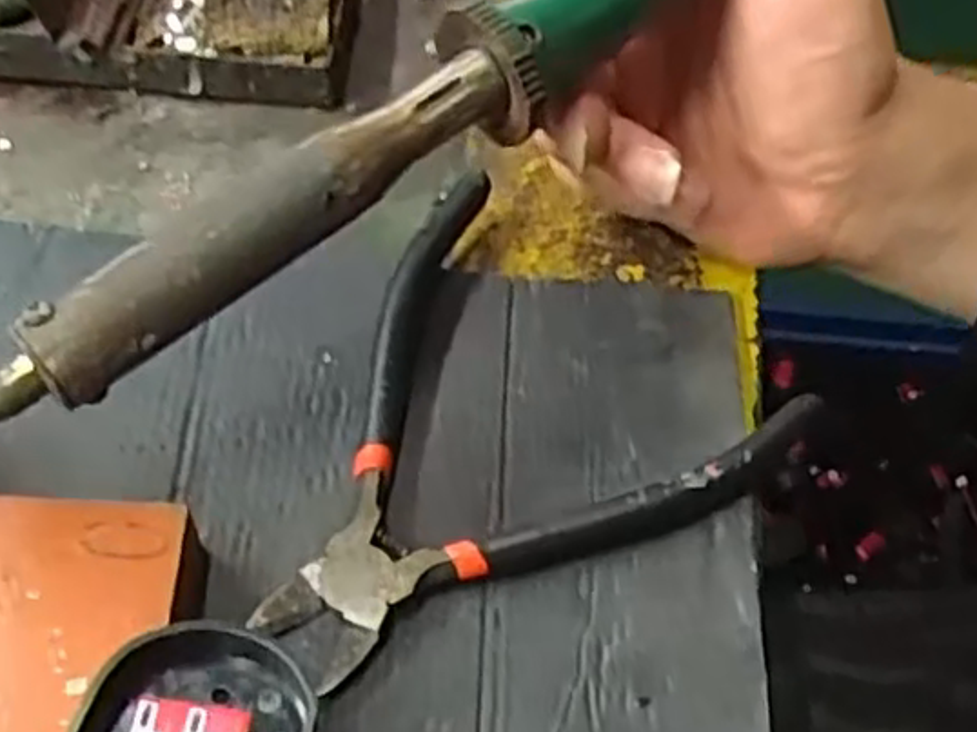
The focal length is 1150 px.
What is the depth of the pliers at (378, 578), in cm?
29.1
